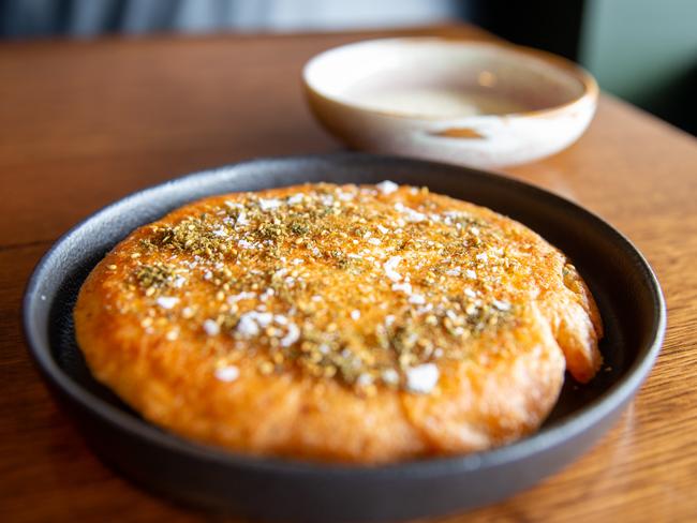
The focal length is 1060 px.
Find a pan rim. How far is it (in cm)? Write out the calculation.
Position in the image: (339, 469)
Edge pixels: (28, 341), (650, 362)
Span in the image = √((650 - 28)² + (362 - 341)²) = 622 px
Physical span ≈ 17.5 cm
Distance = focal length × physical span / span in the image = 1060 × 17.5 / 622 = 29.8 cm
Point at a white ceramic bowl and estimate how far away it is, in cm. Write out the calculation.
Position in the image: (449, 100)
Edge pixels: (306, 89), (593, 110)
Span in the image = √((593 - 306)² + (110 - 89)²) = 288 px
Physical span ≈ 15.2 cm
Distance = focal length × physical span / span in the image = 1060 × 15.2 / 288 = 55.9 cm
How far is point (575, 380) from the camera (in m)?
0.35
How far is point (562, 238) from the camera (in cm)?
41.7
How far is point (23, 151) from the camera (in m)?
0.53
